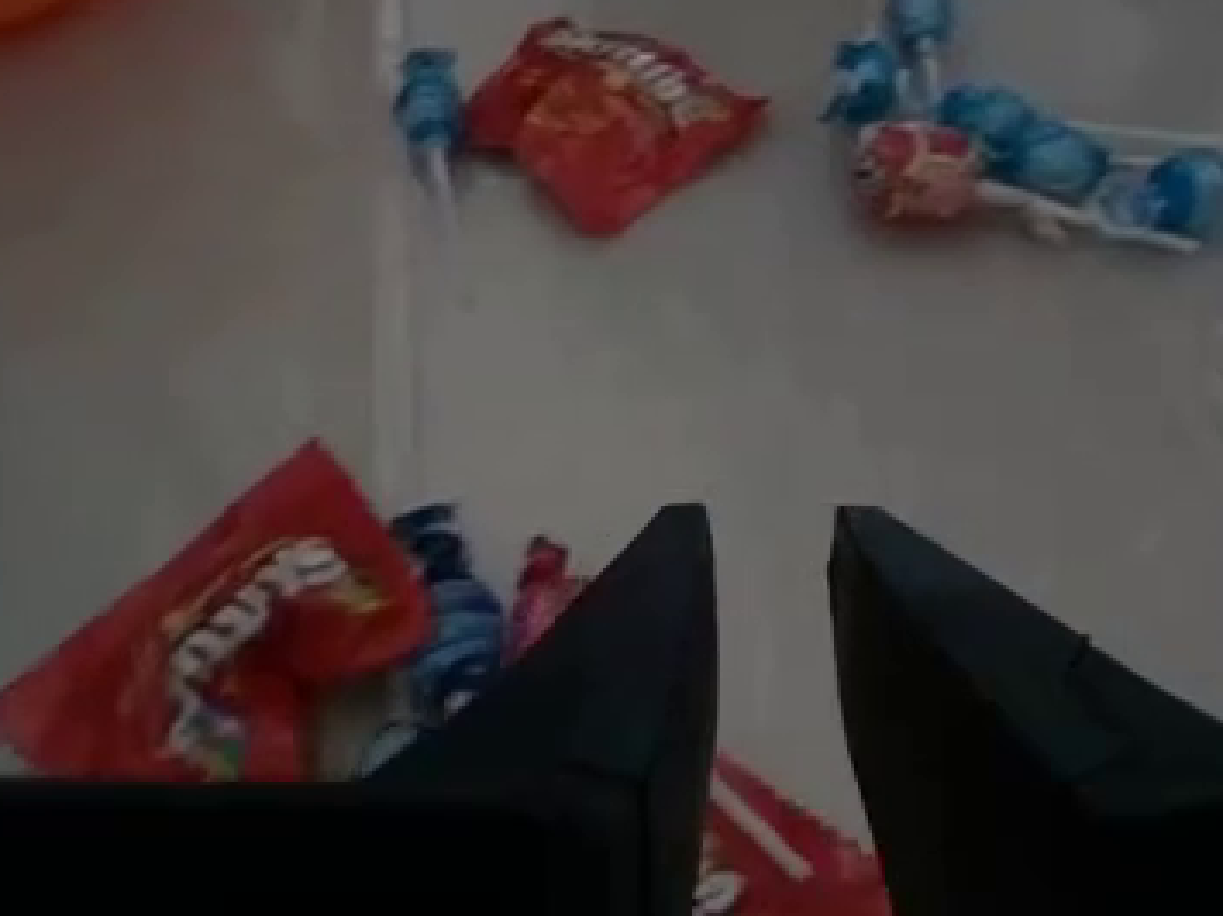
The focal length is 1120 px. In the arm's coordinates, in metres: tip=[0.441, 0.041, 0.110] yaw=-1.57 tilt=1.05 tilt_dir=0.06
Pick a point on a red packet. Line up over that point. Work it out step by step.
Red packet: pixel (277, 611)
Going straight down, the gripper lands at: (801, 860)
Gap right in the picture ≈ -0.095 m
Gap up in the picture ≈ 0.041 m
Picture right, in the arm's axes = (cos(yaw), sin(yaw)) = (cos(-1.57), sin(-1.57)) = (0.001, -1.000)
Picture up, in the arm's axes = (-sin(yaw), cos(yaw)) = (1.000, 0.001)
Move = gap right · picture right + gap up · picture up = -0.095 · (0.001, -1.000) + 0.041 · (1.000, 0.001) = (0.041, 0.095) m
New position = tip + move = (0.441, 0.041) + (0.041, 0.095) = (0.482, 0.136) m
Distance to move = √(0.041² + 0.095²) = 0.103 m
Lined up already (within 0.02 m)? 0.103 ≥ 0.02, so no
